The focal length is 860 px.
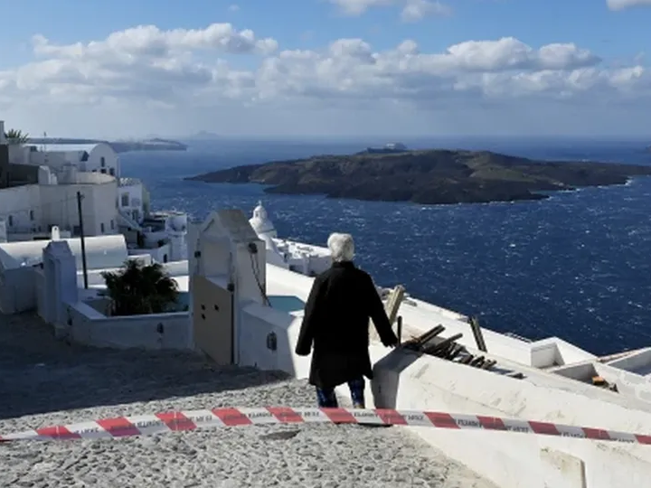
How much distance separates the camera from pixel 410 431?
6.81 meters

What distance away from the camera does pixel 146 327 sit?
15.4 m

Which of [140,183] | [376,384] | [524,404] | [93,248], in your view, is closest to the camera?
[524,404]

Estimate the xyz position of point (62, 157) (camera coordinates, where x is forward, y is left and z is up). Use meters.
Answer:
(54.62, 16.87, 5.55)

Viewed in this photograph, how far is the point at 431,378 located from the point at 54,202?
42.4 m

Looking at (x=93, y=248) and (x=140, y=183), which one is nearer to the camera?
(x=93, y=248)

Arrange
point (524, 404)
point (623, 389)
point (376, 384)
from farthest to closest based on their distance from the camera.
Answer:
1. point (623, 389)
2. point (376, 384)
3. point (524, 404)

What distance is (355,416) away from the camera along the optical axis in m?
6.12

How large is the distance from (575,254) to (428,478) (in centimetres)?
7064

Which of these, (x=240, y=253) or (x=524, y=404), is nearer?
(x=524, y=404)

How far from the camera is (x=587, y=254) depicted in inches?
2888

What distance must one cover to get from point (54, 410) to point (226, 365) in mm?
2690

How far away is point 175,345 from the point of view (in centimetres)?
1499

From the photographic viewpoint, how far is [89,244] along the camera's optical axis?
94.7 ft

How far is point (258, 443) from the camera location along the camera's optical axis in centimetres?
659

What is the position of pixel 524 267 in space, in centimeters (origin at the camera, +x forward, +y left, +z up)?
(6664, -1535, -185)

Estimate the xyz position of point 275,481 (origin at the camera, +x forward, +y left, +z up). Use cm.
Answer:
(584, 34, -162)

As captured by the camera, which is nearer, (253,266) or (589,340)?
(253,266)

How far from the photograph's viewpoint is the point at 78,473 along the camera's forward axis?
5921 mm

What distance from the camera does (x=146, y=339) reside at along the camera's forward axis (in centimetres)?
1542

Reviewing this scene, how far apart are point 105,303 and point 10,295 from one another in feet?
8.49

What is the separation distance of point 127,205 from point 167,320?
39.9 metres

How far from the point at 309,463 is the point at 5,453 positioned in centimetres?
227
